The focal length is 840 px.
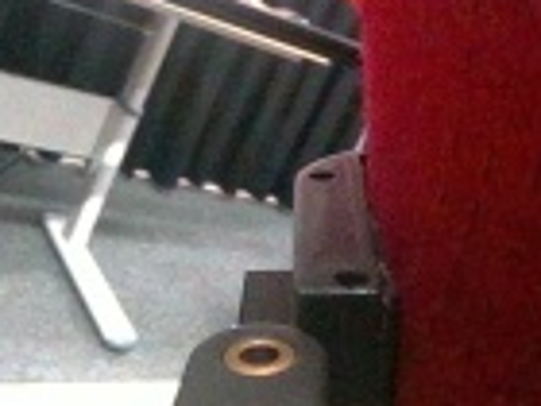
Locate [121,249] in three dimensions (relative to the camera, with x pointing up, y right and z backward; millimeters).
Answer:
(-112, -356, -2056)

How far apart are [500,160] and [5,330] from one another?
1.628 meters

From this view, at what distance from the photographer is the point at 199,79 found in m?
2.254

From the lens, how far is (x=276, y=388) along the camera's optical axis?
0.234 ft

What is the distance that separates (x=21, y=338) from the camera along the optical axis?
1.598 metres

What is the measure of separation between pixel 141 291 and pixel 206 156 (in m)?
0.616

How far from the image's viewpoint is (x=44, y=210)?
6.782ft

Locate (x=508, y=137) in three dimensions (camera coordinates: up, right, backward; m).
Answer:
(0.005, 0.018, -0.061)

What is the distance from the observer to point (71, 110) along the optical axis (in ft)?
5.804

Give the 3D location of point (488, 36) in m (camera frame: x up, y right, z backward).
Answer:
(0.012, 0.016, -0.061)

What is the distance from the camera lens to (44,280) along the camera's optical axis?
71.16 inches

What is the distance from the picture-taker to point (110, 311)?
1.741 m

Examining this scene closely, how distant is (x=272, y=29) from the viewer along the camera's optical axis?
4.283 feet

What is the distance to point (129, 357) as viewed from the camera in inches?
66.10

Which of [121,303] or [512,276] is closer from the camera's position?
[512,276]

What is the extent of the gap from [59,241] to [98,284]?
0.180m

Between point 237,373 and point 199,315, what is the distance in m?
1.896

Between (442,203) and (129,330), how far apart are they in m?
1.685

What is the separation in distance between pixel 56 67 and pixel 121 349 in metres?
0.688
